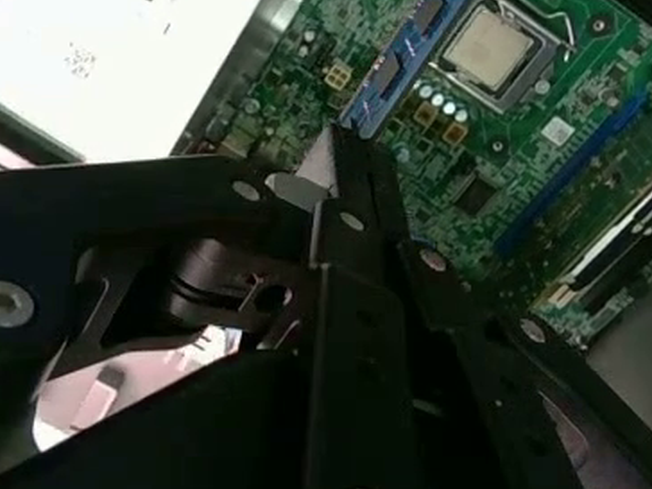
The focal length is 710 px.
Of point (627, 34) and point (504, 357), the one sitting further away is point (627, 34).
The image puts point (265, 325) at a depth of 11.3 centimetres.
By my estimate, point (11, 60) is 22.7 centimetres from the camera.
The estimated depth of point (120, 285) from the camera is 9.8 centimetres.
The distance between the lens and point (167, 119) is 23.3 centimetres.
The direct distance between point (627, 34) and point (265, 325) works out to 29.8 centimetres.
